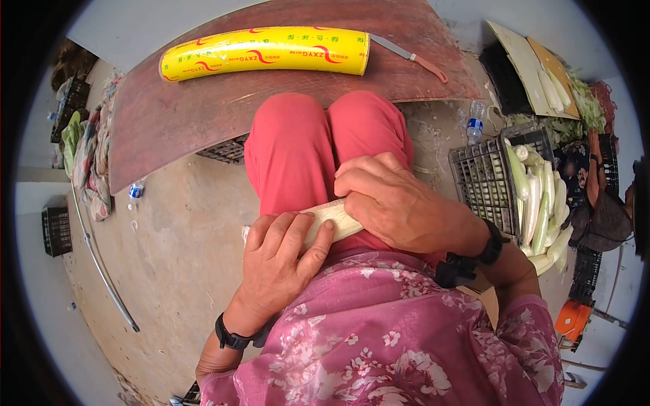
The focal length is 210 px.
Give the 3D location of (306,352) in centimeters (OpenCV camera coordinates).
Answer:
(-2.6, 14.1, 16.9)

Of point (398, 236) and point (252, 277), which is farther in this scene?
point (252, 277)

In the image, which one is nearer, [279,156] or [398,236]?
[398,236]

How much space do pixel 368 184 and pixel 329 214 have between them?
71mm

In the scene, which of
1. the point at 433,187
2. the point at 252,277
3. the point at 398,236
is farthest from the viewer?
the point at 433,187

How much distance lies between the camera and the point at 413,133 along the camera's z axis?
0.640m

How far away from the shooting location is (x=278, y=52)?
0.259 meters

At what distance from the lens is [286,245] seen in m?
0.198

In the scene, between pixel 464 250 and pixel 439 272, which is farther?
pixel 439 272

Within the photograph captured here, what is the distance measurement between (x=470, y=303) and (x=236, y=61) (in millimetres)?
490

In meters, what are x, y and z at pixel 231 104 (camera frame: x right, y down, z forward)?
(-0.193, -0.201, 0.326)

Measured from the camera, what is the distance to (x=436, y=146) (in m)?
0.643

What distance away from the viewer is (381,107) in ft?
0.822

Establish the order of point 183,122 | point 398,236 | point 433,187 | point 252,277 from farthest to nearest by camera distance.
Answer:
1. point 433,187
2. point 183,122
3. point 252,277
4. point 398,236

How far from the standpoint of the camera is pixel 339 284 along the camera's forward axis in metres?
0.234

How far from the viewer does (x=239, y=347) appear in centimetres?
22.6

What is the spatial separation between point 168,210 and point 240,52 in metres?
0.656

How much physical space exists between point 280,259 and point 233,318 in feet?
0.404

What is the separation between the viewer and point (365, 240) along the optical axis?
0.300 meters

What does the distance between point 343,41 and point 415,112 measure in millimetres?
480

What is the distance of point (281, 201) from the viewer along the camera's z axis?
258 millimetres

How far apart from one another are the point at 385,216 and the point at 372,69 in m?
0.329

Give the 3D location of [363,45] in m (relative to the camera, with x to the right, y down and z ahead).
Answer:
(0.048, -0.259, 0.252)
